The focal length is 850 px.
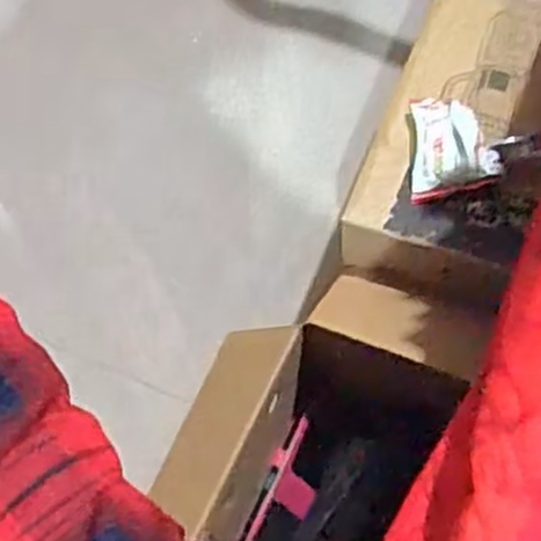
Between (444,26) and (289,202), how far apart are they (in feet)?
1.042

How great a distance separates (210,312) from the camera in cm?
118.4

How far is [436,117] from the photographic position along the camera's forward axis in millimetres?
819

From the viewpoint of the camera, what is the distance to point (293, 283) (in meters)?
1.135

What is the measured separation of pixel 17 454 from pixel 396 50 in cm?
101.3

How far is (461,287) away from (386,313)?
72 millimetres

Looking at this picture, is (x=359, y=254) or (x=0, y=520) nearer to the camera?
(x=0, y=520)

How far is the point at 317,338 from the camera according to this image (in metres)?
0.760

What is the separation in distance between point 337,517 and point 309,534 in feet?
0.092

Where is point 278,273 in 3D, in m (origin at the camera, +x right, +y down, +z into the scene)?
(0.011, 0.005, 1.145)

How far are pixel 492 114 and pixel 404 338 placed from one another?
0.842 feet

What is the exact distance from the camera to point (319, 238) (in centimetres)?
112.7

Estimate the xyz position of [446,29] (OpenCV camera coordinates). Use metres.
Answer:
(0.189, -0.258, 0.927)

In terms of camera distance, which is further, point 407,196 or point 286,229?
point 286,229

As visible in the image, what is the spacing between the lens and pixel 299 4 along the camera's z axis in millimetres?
1271

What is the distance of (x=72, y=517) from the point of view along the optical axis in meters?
0.257

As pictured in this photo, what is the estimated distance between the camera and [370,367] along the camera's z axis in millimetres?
749

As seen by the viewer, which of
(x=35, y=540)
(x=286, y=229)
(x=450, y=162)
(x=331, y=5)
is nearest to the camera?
(x=35, y=540)

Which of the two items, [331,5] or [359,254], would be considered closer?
[359,254]

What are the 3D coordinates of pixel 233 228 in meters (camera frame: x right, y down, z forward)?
(-0.050, -0.057, 1.177)

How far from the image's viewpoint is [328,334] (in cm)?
75.5

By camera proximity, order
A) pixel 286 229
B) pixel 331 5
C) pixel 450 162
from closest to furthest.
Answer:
pixel 450 162 → pixel 286 229 → pixel 331 5

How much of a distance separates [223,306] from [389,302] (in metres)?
0.417
